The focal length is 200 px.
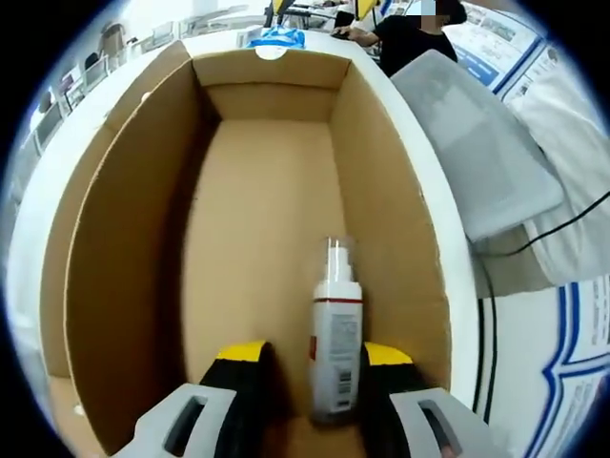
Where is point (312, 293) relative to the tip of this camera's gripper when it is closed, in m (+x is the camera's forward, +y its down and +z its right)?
(0.015, -0.019, 0.000)

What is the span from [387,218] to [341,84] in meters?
0.15

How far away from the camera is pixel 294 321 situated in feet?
0.43

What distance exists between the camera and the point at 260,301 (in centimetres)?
13.1

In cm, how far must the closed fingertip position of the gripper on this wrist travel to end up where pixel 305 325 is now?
0.8

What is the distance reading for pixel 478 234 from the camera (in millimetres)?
198

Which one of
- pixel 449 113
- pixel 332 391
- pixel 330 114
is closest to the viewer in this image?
pixel 332 391

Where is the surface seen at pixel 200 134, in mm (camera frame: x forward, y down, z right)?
(156, -116, -116)

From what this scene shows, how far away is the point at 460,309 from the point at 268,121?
0.954 ft

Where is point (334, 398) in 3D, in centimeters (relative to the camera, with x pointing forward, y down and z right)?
(8.1, 7.5, 0.9)

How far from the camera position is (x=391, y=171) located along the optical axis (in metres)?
0.10

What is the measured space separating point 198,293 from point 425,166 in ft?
0.95

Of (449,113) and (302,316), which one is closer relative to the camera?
(302,316)

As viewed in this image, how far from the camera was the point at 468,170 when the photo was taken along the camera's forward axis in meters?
0.21

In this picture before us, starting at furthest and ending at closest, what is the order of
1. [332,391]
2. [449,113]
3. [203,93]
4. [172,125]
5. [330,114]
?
1. [449,113]
2. [330,114]
3. [203,93]
4. [172,125]
5. [332,391]

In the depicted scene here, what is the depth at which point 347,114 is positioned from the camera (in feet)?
0.49

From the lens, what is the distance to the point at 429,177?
0.22 meters

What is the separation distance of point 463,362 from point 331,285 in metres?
0.19

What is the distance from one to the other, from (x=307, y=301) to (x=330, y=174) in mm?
113

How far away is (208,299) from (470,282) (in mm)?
263

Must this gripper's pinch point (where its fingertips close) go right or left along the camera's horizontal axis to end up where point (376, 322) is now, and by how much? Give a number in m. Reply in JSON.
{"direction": "right", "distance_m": 0.041}

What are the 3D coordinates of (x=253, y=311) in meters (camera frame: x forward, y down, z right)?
(0.128, 0.043, -0.042)

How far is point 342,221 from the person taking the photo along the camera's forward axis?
162 mm

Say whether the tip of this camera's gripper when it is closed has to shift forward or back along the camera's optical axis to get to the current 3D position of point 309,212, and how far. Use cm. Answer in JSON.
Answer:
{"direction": "forward", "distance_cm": 3.4}

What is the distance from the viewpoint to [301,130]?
18.7cm

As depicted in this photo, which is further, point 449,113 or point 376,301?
point 449,113
